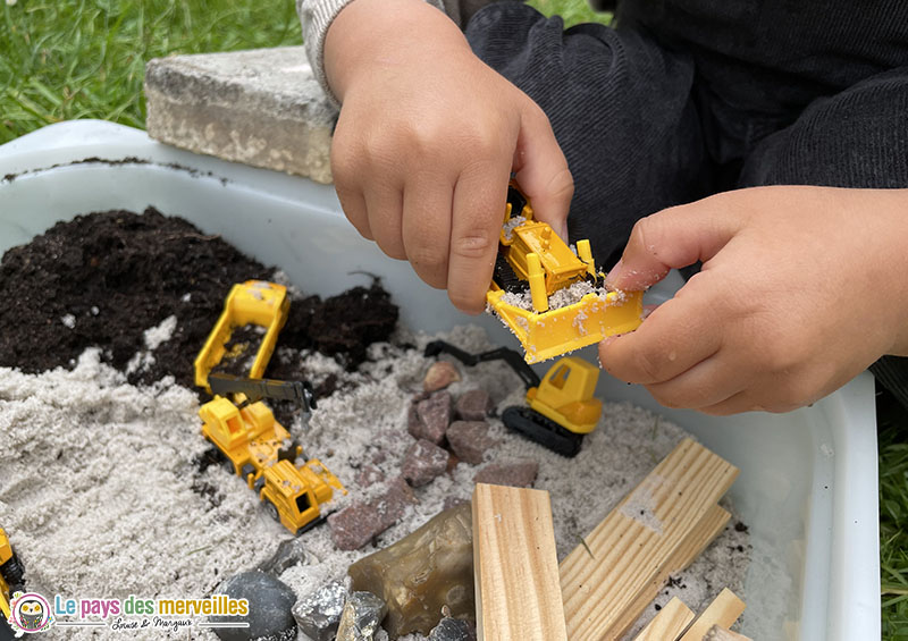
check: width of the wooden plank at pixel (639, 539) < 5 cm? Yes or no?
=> yes
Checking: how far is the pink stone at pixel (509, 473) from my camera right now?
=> The camera is 35.0 cm from the pink stone at pixel (509, 473).
